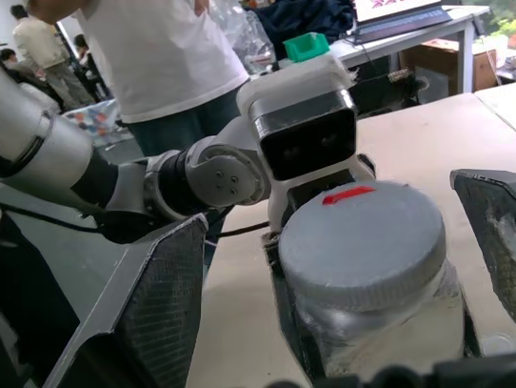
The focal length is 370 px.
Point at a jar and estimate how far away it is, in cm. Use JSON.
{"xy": [372, 280], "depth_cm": 8.2}
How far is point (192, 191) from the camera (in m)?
0.31
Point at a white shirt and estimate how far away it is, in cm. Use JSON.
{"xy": [169, 61], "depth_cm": 106.1}
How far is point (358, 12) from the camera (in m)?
1.51
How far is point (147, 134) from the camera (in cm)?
113.8
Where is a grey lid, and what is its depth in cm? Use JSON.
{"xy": [362, 252], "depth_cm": 9.0}
